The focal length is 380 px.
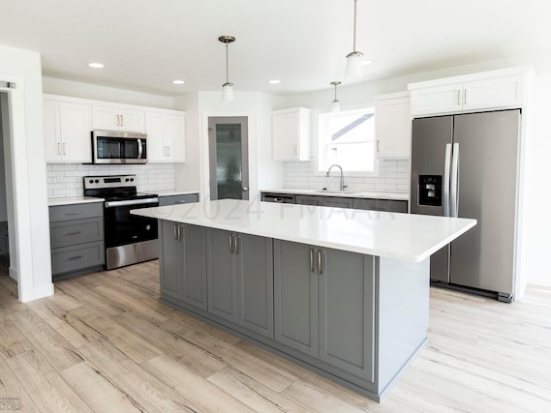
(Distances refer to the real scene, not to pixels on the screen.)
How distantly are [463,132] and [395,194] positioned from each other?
1204 millimetres

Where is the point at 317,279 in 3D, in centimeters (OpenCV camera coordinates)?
(24, 43, 222)

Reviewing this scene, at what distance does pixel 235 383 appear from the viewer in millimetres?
2217

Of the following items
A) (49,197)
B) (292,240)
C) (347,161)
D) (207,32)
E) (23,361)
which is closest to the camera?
(292,240)

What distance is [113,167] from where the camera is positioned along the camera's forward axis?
518 cm

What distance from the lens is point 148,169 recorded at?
561 centimetres

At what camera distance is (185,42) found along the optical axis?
131 inches

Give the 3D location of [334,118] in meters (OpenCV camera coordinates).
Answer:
(0.87, -1.29, 5.55)

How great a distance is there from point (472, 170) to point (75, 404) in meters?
3.61

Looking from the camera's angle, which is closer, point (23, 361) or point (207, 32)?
point (23, 361)

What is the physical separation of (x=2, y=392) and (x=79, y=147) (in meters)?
3.12

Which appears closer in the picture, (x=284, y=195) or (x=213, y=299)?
(x=213, y=299)

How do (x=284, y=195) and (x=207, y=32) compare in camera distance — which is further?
(x=284, y=195)

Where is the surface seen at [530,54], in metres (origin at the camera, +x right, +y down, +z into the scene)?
(2.52, -1.50, 3.76)

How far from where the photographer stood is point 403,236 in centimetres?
203

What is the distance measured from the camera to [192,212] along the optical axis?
319 cm

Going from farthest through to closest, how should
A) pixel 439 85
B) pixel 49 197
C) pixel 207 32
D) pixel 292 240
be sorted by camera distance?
pixel 49 197, pixel 439 85, pixel 207 32, pixel 292 240

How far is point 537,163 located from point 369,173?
1.86 meters

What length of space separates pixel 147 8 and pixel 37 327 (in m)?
2.57

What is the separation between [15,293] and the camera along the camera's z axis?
3.81 metres

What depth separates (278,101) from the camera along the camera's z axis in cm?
584

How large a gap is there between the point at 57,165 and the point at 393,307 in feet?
14.3

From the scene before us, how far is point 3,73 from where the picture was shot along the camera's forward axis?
3310 millimetres
